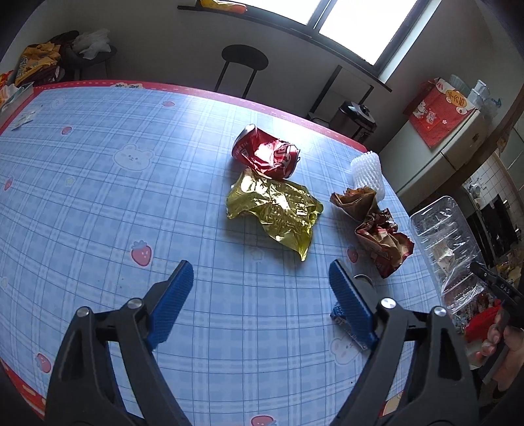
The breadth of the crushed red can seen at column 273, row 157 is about 0.097 metres.
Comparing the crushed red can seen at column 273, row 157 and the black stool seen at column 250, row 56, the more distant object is the black stool.
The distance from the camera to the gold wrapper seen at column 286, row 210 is 0.255 metres.
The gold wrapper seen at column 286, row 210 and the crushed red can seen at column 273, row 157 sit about 0.094 metres from each other.
